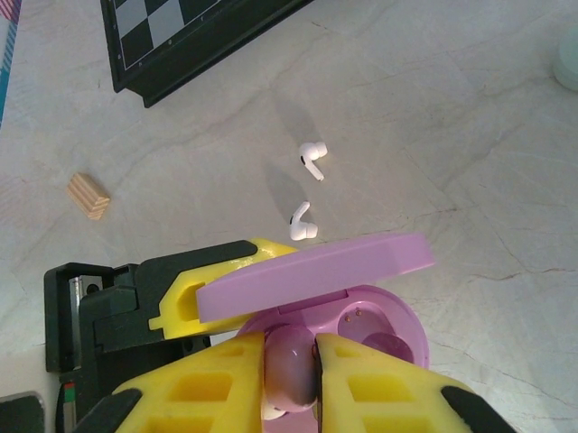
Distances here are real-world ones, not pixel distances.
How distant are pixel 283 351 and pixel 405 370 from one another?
3.1cm

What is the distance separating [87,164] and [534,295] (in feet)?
1.522

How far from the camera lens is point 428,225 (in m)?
0.249

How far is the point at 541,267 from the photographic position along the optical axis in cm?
21.7

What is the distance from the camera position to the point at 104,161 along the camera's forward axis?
41.7cm

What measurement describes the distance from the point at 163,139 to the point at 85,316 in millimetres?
296

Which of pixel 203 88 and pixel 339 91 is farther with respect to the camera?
pixel 203 88

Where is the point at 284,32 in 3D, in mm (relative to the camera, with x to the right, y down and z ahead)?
(-1, -172, 327)

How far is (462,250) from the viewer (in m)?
0.238

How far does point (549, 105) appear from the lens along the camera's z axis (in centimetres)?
22.7

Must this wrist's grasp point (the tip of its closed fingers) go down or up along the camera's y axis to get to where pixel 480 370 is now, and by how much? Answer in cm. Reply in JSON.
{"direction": "down", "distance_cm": 6.2}

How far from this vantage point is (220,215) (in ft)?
1.085

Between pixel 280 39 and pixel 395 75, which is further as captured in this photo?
pixel 280 39

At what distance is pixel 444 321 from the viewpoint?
0.776 feet

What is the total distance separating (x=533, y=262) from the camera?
21.9 centimetres

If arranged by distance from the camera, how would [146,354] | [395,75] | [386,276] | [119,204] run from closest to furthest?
[386,276]
[146,354]
[395,75]
[119,204]

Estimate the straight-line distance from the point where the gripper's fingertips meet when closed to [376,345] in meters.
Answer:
0.029

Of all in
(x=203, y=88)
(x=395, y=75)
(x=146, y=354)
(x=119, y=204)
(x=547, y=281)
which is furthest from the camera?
(x=119, y=204)

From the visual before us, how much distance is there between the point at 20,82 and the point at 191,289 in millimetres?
604

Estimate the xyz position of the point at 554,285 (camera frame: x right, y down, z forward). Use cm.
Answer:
(16.4, 4.1, 21.3)

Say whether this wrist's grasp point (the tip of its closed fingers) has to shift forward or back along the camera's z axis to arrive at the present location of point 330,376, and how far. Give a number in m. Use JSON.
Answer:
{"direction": "back", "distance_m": 0.026}

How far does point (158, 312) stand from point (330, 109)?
23.5 cm

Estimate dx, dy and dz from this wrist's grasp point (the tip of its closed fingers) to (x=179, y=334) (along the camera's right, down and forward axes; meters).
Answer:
(-0.033, 0.000, 0.014)

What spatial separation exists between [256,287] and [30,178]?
540 mm

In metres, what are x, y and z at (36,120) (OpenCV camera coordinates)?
(-0.351, -0.138, 0.497)

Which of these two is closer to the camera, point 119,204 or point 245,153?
point 245,153

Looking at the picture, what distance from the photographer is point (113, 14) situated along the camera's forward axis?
1.249ft
